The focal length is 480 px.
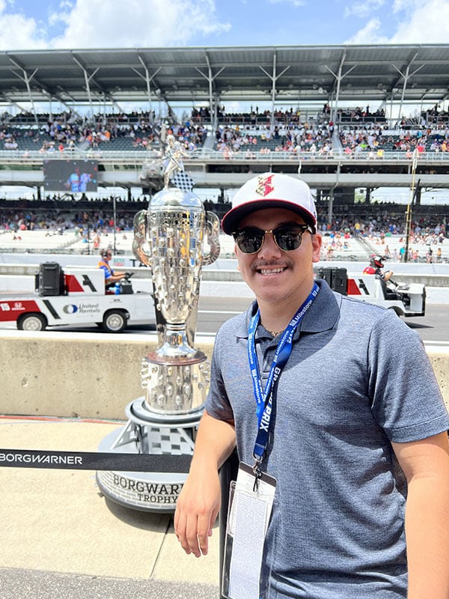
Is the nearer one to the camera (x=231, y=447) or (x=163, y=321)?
(x=231, y=447)

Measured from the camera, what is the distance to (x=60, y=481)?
373 centimetres

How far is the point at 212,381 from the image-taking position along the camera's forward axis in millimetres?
1625

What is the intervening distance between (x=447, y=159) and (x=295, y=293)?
37.8 metres

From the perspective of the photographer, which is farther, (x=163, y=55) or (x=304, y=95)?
(x=304, y=95)

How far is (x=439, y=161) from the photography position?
34.4 m

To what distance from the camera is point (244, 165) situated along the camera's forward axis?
38.7 meters

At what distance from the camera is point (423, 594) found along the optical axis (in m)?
1.08

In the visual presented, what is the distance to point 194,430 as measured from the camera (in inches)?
135

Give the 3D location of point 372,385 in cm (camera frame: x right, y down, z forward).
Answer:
(37, 22, 121)

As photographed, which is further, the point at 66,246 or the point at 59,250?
the point at 66,246

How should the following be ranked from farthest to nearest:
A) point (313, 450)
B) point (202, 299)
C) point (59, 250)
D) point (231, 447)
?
point (59, 250)
point (202, 299)
point (231, 447)
point (313, 450)

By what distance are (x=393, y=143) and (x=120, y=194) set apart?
24915mm

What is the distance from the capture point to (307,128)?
1609 inches

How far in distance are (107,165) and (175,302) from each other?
125 feet

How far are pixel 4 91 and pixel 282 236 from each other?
5231 cm

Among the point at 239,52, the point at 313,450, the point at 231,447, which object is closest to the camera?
the point at 313,450

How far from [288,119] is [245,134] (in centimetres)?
448

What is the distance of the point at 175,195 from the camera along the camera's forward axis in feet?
11.2

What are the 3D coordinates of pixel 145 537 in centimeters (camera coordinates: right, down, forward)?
(-51, 154, 309)

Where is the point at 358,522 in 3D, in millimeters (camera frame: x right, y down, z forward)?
(350, 584, 1249)

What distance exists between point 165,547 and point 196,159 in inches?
1444

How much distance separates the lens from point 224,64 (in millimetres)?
37375
